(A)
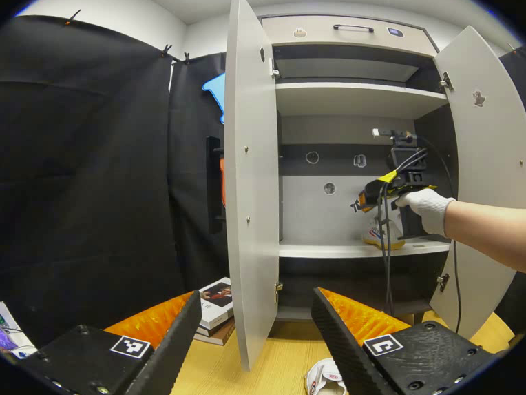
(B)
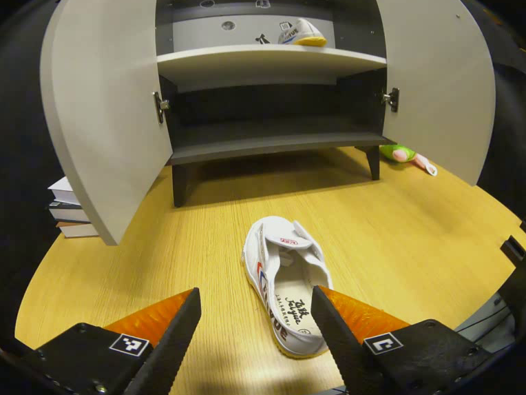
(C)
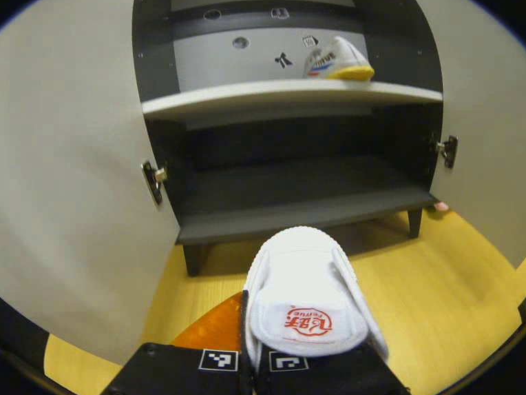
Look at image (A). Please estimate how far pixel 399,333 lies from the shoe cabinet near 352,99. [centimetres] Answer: 60.3 centimetres
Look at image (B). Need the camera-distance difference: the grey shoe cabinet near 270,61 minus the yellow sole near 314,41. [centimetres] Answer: 7.2 centimetres
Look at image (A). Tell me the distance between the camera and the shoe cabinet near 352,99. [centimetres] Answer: 50.7 centimetres
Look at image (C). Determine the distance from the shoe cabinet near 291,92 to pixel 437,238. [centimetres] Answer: 42.8 centimetres
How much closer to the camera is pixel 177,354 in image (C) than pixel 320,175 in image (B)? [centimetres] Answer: 44.1 centimetres
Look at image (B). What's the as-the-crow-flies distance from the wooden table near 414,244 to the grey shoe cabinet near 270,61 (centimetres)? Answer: 45.5 centimetres
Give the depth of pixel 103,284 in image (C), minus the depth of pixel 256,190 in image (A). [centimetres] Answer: -17.8 centimetres
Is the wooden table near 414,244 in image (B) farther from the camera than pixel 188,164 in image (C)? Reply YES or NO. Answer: NO
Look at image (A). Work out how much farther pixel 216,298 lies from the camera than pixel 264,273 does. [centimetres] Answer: 27.5 centimetres
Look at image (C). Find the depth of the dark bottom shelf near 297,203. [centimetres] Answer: 33.2 centimetres
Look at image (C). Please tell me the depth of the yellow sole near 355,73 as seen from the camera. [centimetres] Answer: 20.4 centimetres
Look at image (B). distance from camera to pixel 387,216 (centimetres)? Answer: 36.0 centimetres
